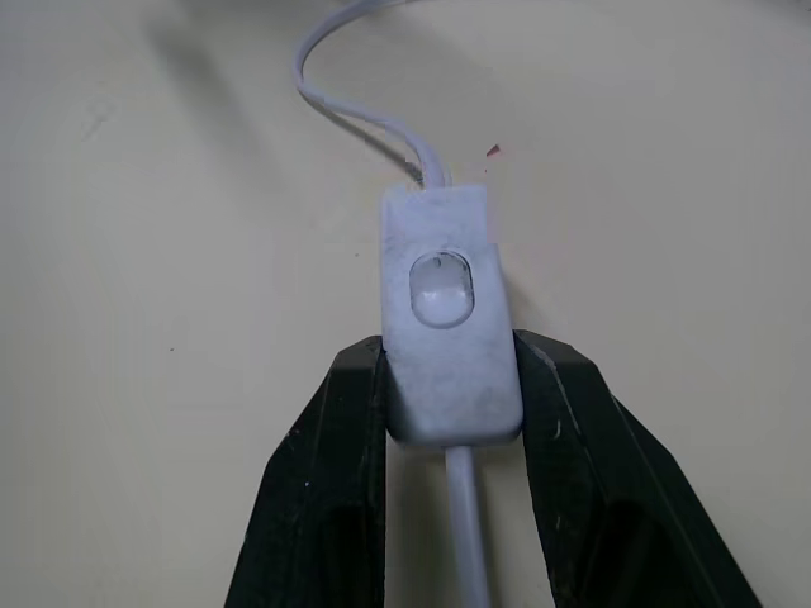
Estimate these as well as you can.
How wide is the small white oblong inline switch at 440,281, so I know how far to open the claw? Round it. Spell it out.
one centimetre

Let me know the depth of the small white oblong inline switch at 440,281. Round it. Spell it out.
ten centimetres

